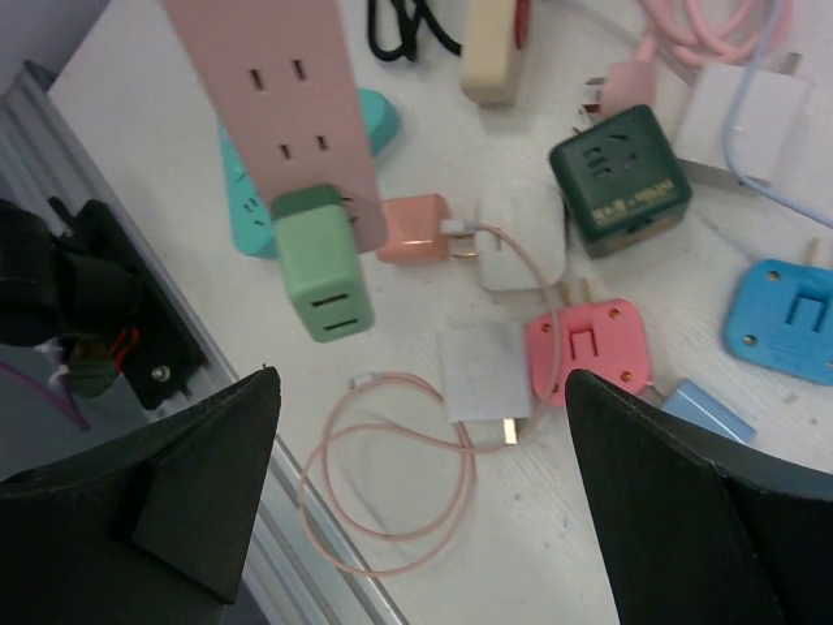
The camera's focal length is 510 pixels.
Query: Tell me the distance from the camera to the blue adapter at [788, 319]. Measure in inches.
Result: 10.3
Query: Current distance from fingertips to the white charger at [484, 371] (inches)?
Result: 6.1
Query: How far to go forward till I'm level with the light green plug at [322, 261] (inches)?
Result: 1.5
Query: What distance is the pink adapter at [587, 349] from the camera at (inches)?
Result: 11.3
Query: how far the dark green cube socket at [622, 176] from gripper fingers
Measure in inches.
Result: 6.8
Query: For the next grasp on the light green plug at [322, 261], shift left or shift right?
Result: left
